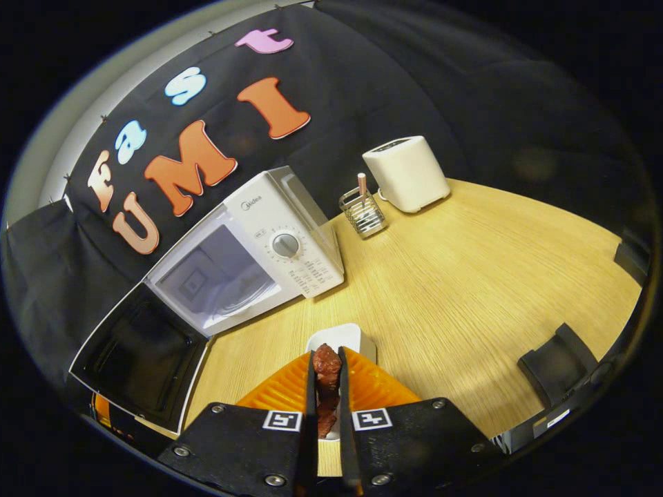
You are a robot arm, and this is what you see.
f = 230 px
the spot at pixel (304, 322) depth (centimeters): 36
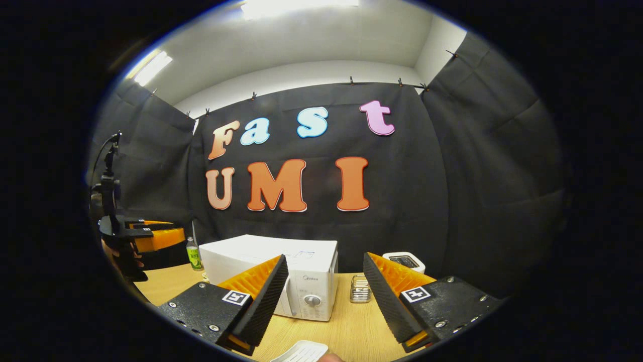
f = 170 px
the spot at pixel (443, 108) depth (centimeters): 68
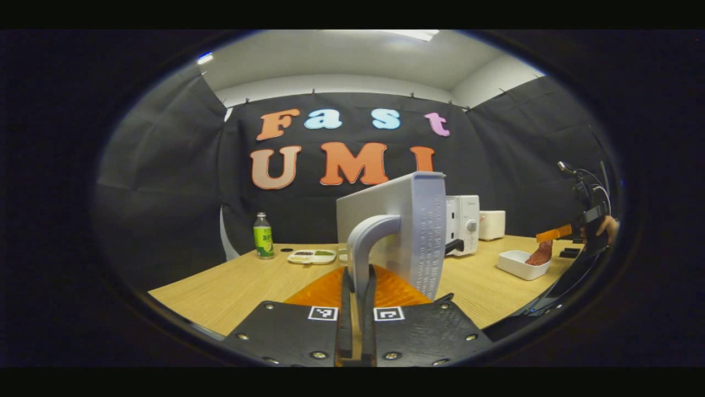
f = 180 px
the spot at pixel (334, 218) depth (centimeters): 98
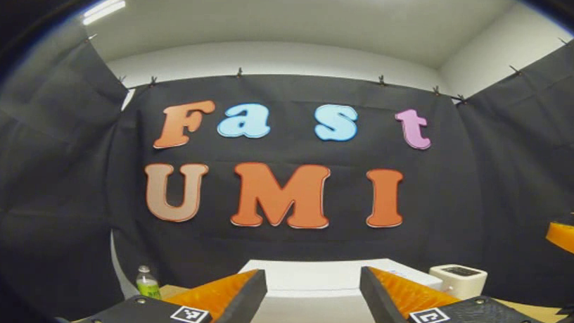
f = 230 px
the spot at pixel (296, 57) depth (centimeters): 197
